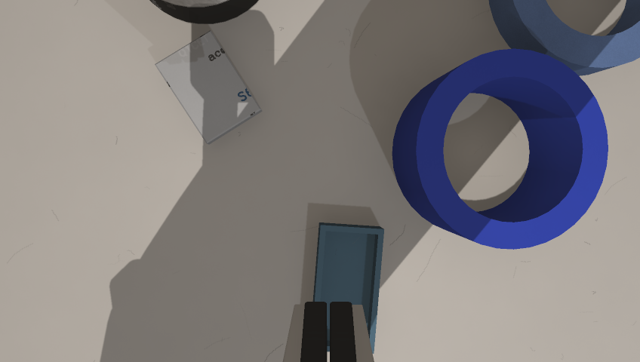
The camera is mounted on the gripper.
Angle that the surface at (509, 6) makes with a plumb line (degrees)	0
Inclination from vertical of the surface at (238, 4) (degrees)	0
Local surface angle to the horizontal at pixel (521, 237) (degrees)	0
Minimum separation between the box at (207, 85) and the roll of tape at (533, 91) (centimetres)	8.3
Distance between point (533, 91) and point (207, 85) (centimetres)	18.5
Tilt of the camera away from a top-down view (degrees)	5
